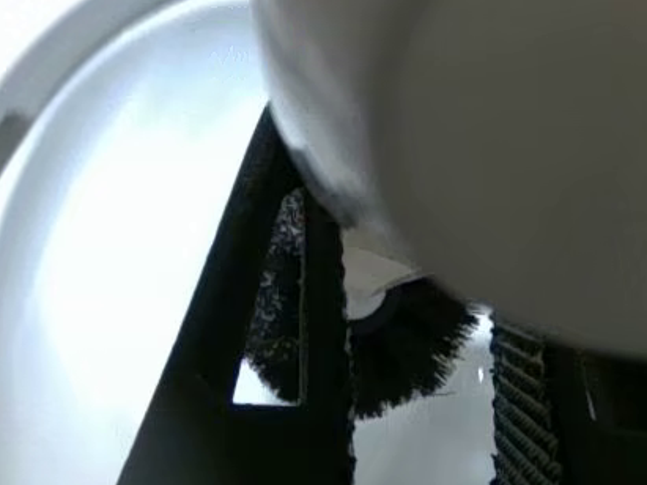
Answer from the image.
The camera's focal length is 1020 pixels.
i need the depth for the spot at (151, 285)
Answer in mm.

about 554 mm

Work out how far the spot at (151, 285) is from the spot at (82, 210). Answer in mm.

about 60 mm

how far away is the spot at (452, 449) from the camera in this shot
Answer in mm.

about 499 mm

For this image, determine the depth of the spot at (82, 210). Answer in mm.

about 522 mm

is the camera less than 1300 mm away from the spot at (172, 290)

yes

